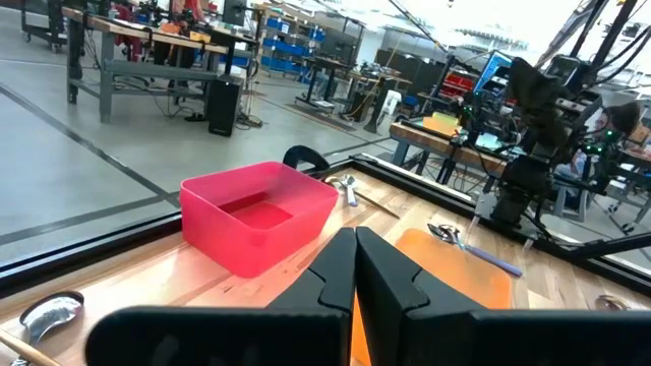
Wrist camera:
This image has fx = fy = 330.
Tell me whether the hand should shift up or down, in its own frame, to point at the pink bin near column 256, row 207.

down

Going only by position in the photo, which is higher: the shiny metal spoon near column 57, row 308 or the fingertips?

the fingertips

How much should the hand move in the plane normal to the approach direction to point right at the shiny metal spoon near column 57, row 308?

left 22.0 centimeters; down 12.0 centimeters

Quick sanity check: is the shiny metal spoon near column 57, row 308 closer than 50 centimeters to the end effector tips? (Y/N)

Y

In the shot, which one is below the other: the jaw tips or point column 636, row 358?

point column 636, row 358

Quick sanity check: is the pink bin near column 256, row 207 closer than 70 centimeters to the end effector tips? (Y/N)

Y

